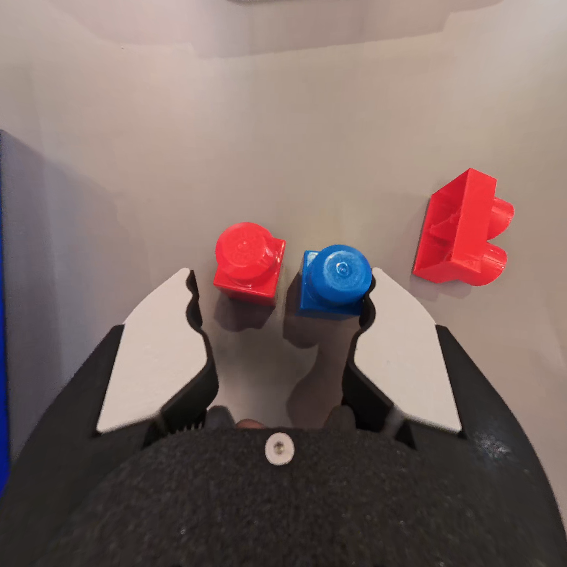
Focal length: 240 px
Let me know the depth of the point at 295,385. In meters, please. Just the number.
0.145
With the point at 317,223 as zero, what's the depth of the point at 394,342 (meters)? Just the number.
-0.090
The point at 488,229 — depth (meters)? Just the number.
0.135
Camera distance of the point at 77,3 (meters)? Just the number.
0.209
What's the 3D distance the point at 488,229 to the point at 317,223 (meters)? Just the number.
0.098
